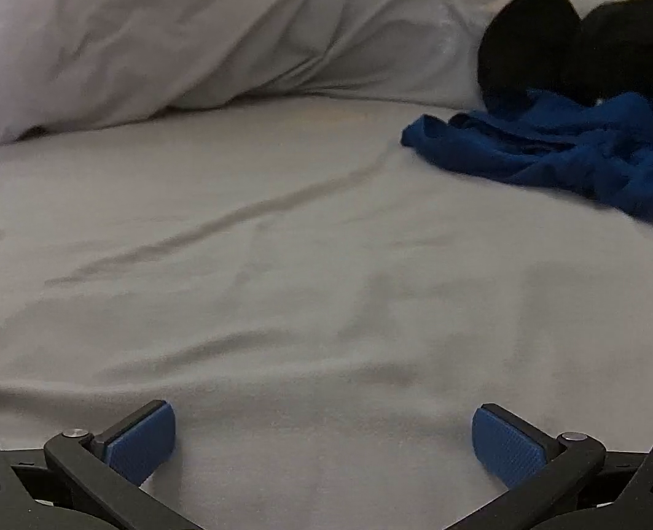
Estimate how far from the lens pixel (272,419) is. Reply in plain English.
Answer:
From the viewpoint of this photo, pixel (272,419) is 13.1 centimetres away.
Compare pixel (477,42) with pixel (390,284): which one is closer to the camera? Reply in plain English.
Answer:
Comparing pixel (477,42) with pixel (390,284), the nearer to the camera is pixel (390,284).
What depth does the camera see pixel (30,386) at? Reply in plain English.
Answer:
The estimated depth of pixel (30,386) from the camera is 13.6 centimetres.
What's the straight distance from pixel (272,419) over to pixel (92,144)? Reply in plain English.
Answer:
A string stretched from pixel (272,419) to pixel (92,144) would measure 40.4 centimetres.
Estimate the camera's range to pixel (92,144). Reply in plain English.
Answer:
The photo places pixel (92,144) at a depth of 42.0 centimetres.
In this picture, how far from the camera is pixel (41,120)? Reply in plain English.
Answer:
Relative to the camera, pixel (41,120) sits at a depth of 46.0 centimetres.
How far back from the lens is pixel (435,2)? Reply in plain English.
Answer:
Pixel (435,2) sits 52.1 centimetres from the camera.
